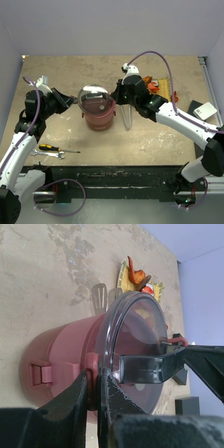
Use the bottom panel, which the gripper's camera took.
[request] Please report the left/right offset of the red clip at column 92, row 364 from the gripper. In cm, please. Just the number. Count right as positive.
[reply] -0.3
